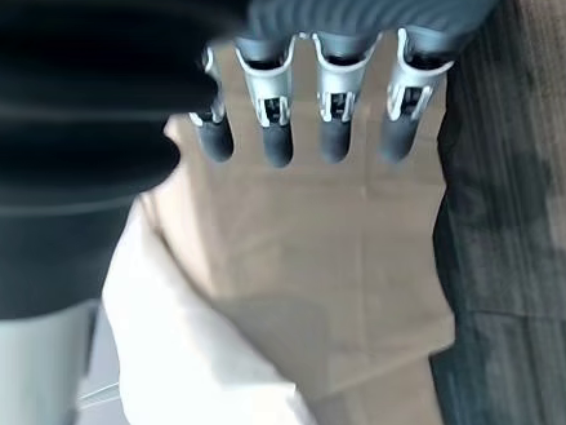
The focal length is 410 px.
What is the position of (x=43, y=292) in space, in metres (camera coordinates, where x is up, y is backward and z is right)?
(-0.014, -0.070, -0.042)

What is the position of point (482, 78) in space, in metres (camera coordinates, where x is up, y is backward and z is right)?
(0.218, -0.680, 0.325)

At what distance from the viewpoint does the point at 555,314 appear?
660 millimetres

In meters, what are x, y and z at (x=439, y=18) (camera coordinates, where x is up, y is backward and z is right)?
(0.040, -0.086, 0.032)

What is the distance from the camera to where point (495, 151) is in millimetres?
690

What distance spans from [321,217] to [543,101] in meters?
0.403

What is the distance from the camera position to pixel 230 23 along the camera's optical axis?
6.8 cm

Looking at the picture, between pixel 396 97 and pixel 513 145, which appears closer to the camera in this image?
pixel 396 97

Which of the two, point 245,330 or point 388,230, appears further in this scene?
point 388,230

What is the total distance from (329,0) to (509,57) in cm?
68.9

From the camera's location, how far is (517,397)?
0.738 metres

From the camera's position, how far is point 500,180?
2.273 ft

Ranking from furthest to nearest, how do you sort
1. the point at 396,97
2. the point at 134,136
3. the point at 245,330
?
the point at 245,330, the point at 396,97, the point at 134,136

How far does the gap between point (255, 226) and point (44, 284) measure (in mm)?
384

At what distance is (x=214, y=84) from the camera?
7.3 cm

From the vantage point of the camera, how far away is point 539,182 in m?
0.646

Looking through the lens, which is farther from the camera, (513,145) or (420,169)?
(513,145)

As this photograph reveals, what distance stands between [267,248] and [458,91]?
18.99 inches

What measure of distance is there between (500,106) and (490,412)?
22.60 inches

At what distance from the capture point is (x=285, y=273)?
46.3 centimetres

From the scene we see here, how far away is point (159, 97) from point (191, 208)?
0.378m

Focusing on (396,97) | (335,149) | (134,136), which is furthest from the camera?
(335,149)

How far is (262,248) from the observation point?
0.455 metres
